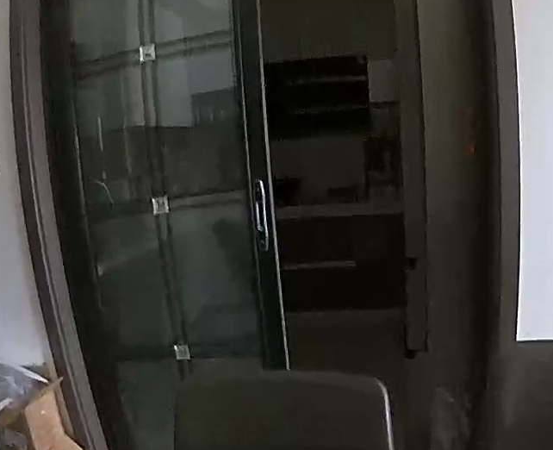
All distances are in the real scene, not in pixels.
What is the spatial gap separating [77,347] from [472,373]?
1.439 meters

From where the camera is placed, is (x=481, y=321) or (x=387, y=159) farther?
(x=387, y=159)

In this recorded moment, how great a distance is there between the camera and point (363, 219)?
133.25 inches

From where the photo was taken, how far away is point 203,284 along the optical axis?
1.750m

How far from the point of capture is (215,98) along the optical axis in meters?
1.645

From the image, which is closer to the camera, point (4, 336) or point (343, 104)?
point (4, 336)

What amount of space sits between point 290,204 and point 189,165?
182.7 centimetres

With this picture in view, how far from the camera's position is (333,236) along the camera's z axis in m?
3.435

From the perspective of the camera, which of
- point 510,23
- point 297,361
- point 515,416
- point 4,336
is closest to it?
point 515,416

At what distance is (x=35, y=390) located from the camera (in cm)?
168.3

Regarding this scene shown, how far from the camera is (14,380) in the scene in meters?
1.671

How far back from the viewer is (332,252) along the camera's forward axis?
3442 mm

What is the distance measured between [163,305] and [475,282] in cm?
106.1

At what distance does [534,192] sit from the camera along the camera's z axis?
138.2 centimetres

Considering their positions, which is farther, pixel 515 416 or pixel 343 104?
pixel 343 104

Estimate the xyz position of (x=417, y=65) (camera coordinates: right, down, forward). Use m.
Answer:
(0.431, -0.530, 1.625)

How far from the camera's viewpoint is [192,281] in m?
1.758

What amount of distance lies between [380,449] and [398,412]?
5.088ft

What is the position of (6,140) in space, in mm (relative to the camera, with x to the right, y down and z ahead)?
(-944, -344, 1686)

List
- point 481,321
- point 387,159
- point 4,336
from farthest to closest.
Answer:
point 387,159 → point 4,336 → point 481,321

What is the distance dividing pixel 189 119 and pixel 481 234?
999 mm

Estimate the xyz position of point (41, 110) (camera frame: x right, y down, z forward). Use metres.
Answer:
(-0.818, -0.435, 1.712)

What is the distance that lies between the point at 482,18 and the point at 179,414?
1.358m
